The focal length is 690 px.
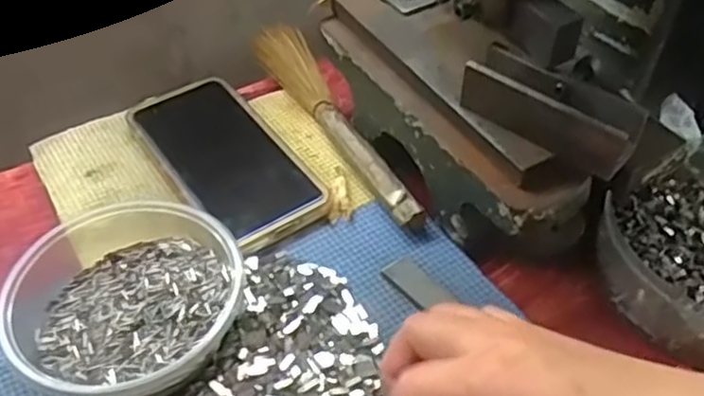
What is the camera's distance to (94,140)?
48.0cm

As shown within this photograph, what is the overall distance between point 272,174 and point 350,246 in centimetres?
7.2

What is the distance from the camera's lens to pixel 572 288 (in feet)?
1.307

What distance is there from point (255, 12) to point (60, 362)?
0.419 metres

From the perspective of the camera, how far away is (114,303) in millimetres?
355

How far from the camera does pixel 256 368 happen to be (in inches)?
13.37

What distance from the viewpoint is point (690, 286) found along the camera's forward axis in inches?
14.86

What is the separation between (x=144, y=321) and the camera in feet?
1.134

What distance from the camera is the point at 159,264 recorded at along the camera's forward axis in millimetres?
371

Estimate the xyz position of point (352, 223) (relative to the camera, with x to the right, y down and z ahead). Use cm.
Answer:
(0.0, 1.6, 42.6)

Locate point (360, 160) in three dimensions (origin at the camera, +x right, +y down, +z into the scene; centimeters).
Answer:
(0.6, -2.4, 44.3)

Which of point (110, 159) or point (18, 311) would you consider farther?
point (110, 159)

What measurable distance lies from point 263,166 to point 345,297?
0.111 meters

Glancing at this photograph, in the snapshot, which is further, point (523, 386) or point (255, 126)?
point (255, 126)

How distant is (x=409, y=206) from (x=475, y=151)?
5.9 centimetres

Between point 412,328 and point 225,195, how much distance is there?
17.5 cm

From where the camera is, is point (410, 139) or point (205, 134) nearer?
point (410, 139)

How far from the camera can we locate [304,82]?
504 mm

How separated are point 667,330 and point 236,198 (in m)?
0.258

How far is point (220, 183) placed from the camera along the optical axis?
433mm

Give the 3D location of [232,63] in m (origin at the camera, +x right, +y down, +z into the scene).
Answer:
(-0.118, -0.132, 0.675)

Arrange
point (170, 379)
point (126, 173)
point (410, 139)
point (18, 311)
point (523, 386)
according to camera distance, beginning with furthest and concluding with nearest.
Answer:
point (126, 173) > point (410, 139) > point (18, 311) > point (170, 379) > point (523, 386)

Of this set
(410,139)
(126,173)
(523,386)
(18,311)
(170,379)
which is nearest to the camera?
(523,386)
